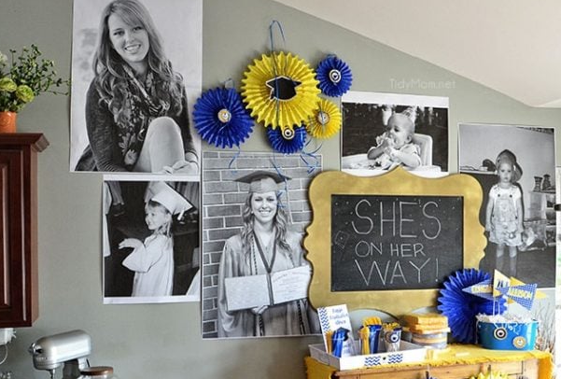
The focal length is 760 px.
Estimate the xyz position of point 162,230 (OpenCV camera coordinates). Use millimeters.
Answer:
(-564, 195, 3631)

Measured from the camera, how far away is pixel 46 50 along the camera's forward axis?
3511 mm

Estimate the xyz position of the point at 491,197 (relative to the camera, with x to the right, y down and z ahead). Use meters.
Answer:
(1.16, 0.04, 4.16)

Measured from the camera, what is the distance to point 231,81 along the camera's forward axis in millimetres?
3747

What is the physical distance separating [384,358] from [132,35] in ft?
6.41

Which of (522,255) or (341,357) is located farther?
(522,255)

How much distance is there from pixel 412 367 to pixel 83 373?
151 cm

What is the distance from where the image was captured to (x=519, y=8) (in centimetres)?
338

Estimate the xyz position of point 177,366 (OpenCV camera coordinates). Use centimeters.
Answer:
(-49, 85, 363)

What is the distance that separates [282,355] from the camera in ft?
12.5

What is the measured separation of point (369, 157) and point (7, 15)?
1.90m

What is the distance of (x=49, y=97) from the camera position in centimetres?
352

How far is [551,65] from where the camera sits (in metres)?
3.84

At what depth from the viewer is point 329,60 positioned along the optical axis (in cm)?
386

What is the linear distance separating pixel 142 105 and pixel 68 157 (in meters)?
0.42

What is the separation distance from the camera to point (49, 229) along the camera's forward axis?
350 centimetres

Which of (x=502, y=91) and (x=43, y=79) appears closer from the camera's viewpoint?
(x=43, y=79)

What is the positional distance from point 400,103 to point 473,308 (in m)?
1.17

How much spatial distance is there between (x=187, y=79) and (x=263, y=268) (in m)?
1.00

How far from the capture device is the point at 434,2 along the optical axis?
345 centimetres
